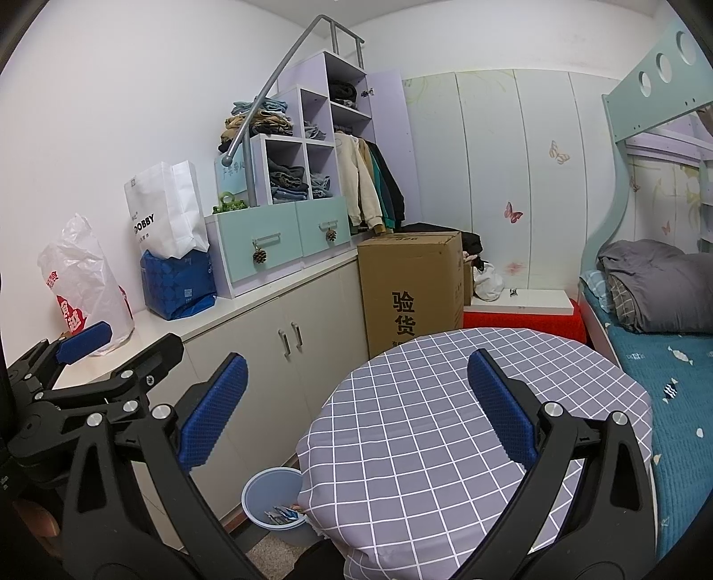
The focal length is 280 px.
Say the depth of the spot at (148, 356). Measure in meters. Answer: 0.106
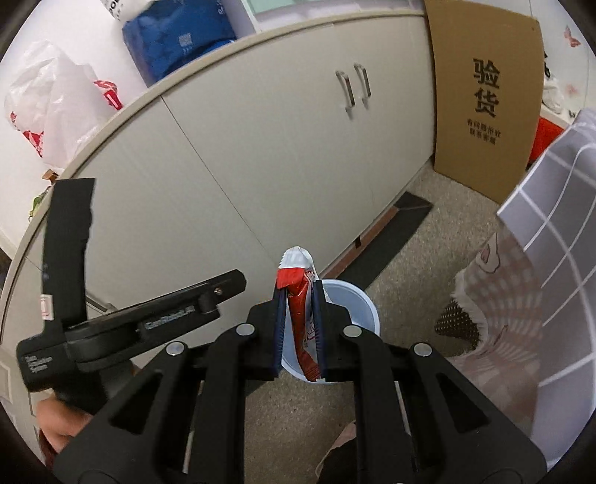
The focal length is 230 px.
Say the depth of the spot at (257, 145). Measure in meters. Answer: 0.406
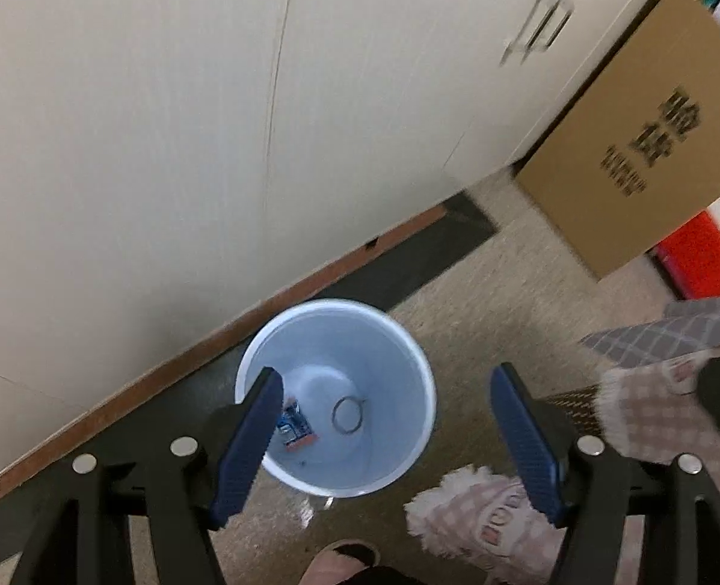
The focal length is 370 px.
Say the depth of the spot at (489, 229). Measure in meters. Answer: 0.958
